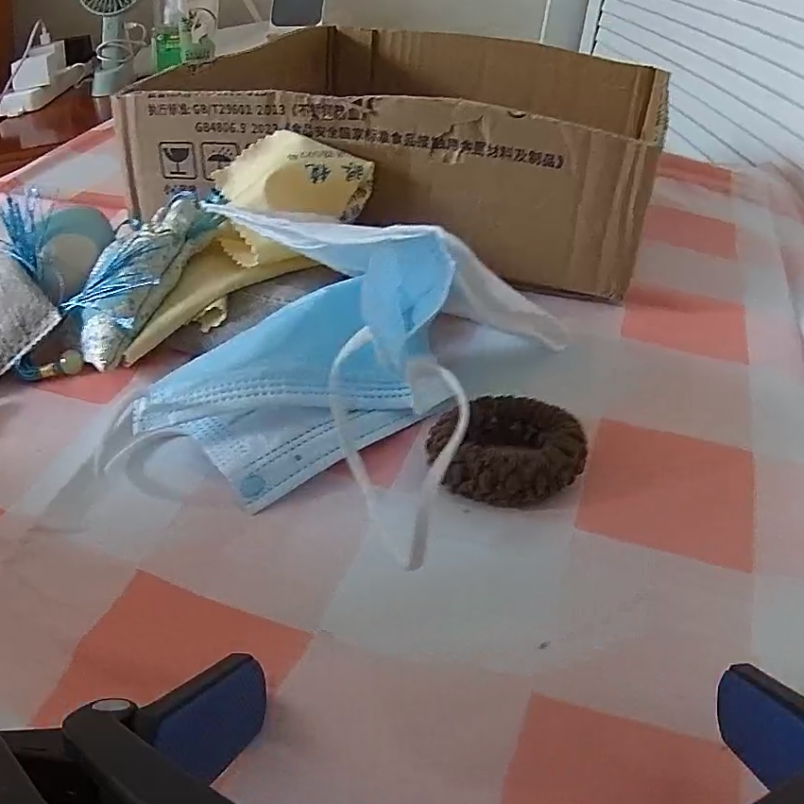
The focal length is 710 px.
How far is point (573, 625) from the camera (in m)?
0.18
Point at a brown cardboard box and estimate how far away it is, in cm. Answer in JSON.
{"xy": [520, 146], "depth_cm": 25.3}
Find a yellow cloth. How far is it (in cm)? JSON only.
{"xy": [283, 172], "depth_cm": 24.3}
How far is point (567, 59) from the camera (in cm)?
42.8
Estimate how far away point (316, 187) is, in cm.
25.3
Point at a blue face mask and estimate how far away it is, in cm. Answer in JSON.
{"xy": [310, 381], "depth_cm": 21.4}
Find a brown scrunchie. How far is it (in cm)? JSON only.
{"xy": [520, 453], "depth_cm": 20.7}
